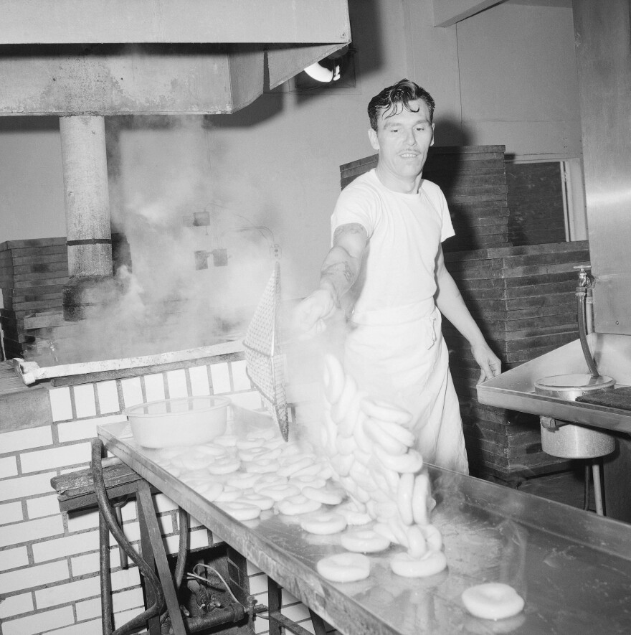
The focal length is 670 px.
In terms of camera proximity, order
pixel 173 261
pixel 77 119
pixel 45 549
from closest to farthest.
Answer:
pixel 45 549, pixel 77 119, pixel 173 261

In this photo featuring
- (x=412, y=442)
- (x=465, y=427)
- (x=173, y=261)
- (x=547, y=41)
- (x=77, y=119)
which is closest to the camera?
(x=412, y=442)

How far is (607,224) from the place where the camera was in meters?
2.94

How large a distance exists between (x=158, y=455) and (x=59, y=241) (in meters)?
4.53

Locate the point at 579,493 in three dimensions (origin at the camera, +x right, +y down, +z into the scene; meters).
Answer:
(1.62, 1.08, 4.12)

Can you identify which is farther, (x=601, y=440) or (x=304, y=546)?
(x=601, y=440)

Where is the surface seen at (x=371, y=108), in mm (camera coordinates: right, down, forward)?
(189, -710, 2279)

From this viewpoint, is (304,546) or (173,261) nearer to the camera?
(304,546)

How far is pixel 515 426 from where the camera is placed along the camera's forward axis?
421 centimetres

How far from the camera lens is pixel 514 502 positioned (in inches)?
51.3

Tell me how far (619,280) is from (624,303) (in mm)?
105

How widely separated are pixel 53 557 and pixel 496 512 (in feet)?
5.89

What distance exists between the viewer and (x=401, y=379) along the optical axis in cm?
225

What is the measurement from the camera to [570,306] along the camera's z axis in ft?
14.1

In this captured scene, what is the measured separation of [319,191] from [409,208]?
17.1 ft

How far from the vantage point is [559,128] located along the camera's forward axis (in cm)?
832

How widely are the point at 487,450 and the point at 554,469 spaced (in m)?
0.45

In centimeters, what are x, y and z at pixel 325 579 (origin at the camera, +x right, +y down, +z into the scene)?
(2, 43, 109)

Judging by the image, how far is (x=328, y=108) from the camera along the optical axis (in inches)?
290

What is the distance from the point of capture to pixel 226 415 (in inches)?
89.3

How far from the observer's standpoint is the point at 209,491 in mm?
1543

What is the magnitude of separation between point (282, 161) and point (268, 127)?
387 millimetres

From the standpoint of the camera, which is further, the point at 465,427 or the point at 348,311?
the point at 465,427
